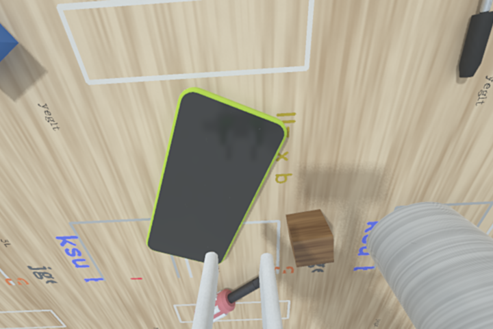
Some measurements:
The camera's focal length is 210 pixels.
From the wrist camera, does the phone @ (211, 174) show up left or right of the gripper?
left
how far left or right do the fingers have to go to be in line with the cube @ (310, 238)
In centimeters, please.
right: 5.2 centimeters
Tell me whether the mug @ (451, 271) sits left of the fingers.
nope
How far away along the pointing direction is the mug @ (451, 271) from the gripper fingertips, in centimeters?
1.7 centimeters
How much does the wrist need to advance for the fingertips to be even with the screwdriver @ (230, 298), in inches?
2.3 inches
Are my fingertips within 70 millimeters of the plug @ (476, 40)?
nope
